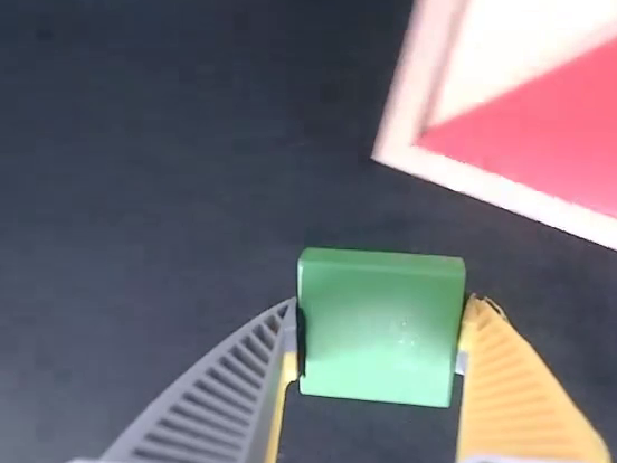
Set the gripper width for the green square at column 381, row 311: how wide is it? Roughly is fine.
About 0.04 m.

